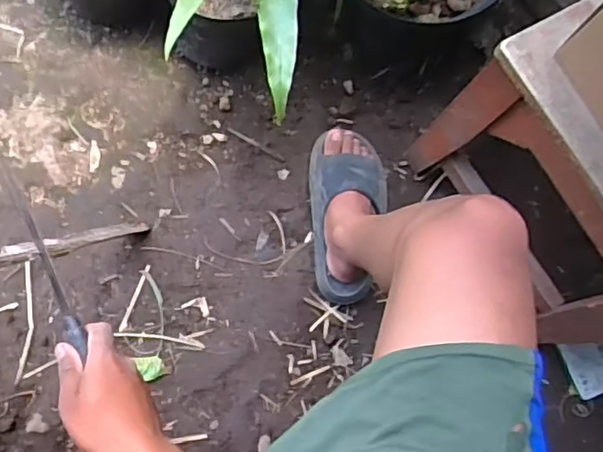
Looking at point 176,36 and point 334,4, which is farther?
point 334,4

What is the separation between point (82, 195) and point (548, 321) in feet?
2.438

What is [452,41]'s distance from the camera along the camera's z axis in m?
1.129

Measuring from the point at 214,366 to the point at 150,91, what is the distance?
1.565ft

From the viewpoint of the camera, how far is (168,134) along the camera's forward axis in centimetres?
101.7

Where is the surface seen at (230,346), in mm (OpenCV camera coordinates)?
(-117, 194, 948)

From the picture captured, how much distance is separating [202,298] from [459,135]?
460mm

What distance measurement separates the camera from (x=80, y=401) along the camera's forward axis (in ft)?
1.562

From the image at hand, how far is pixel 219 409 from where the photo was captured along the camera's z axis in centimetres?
92.6

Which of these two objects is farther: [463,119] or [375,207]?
[375,207]

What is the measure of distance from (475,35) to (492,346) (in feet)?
2.662

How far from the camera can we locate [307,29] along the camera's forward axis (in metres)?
1.102

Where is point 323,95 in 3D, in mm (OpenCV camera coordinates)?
(31, -226, 1090)

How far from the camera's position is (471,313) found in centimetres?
47.0

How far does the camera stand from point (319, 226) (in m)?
0.989

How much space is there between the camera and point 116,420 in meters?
0.469

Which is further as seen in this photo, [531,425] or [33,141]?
[33,141]

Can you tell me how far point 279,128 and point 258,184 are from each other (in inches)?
4.39

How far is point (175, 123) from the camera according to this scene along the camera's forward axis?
3.364 ft

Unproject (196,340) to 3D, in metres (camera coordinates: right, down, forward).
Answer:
(-0.169, 0.183, 0.932)

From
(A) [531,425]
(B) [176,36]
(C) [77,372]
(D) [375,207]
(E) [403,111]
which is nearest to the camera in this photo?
(A) [531,425]

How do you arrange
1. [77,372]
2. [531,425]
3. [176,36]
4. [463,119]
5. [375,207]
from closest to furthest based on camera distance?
[531,425]
[77,372]
[176,36]
[463,119]
[375,207]

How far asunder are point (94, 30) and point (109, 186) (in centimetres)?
28.3
